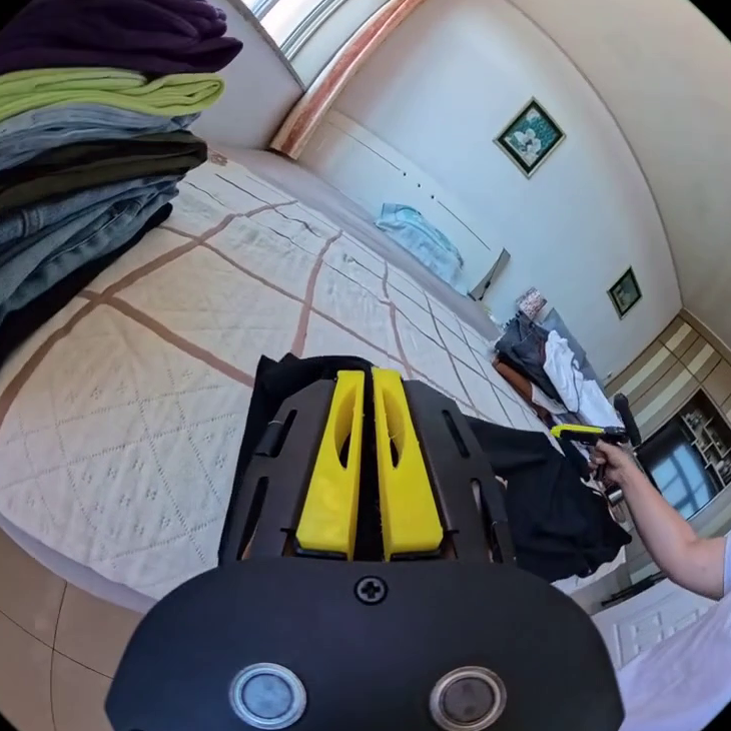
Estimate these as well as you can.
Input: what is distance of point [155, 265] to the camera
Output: 0.234 meters, roughly.
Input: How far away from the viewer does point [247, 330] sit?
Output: I'd say 0.262 meters.
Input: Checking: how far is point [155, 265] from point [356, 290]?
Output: Approximately 0.373 meters.
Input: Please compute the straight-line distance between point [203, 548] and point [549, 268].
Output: Just about 2.993 meters.
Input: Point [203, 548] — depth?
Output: Estimated at 0.130 meters.
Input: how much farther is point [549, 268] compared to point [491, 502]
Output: Just about 2.188 meters.
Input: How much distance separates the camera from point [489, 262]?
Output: It's about 2.197 meters away.
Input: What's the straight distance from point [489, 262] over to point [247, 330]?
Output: About 2.418 meters.
